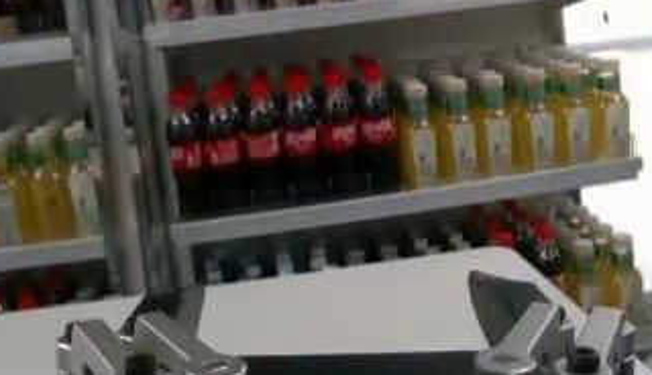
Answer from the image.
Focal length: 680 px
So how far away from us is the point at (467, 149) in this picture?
124.5 cm.

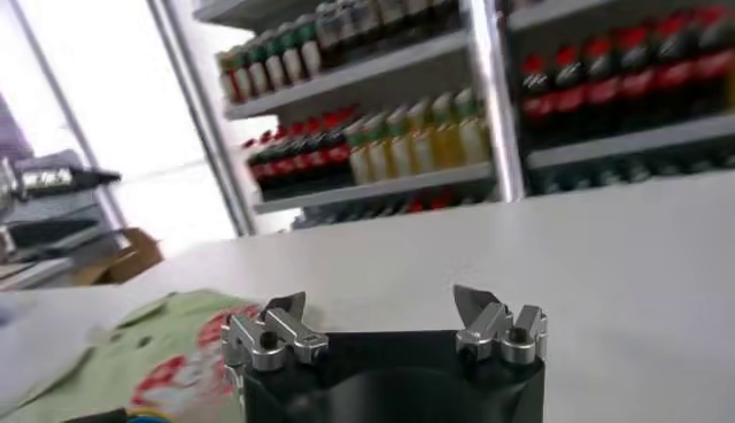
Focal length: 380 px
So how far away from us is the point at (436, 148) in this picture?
113.1 cm.

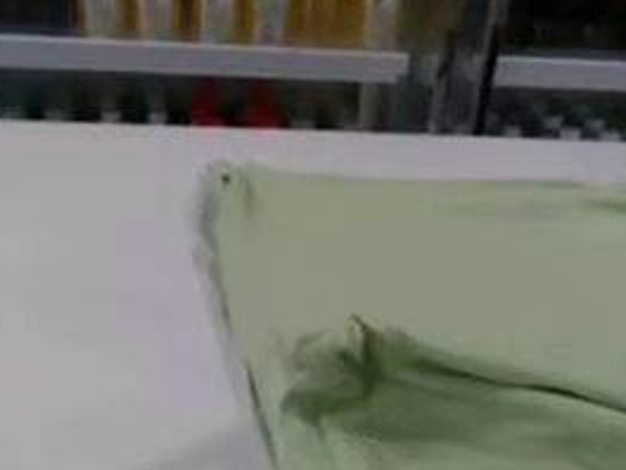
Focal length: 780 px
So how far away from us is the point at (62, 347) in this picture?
30.2 cm.

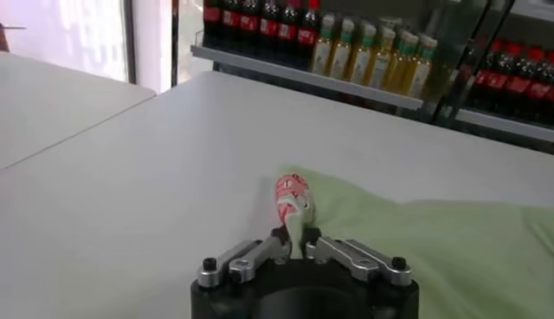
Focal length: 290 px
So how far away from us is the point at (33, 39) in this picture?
187.3 cm.

